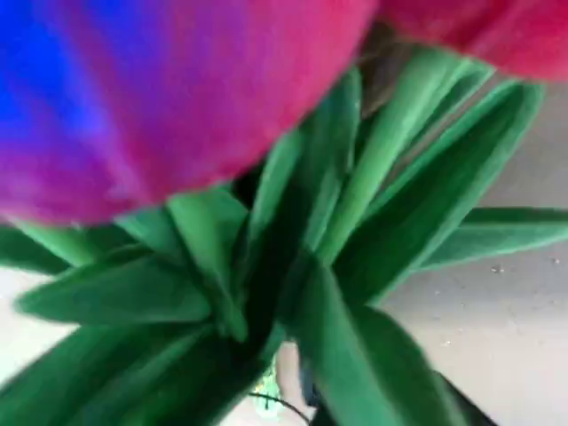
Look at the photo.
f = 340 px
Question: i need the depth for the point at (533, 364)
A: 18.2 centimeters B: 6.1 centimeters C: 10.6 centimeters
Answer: A

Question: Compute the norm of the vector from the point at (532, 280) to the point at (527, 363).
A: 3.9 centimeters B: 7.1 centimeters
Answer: B

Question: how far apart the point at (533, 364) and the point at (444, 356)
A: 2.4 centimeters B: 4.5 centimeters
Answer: B

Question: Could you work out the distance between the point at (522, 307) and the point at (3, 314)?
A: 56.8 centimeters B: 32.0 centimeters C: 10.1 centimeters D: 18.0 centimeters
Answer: B

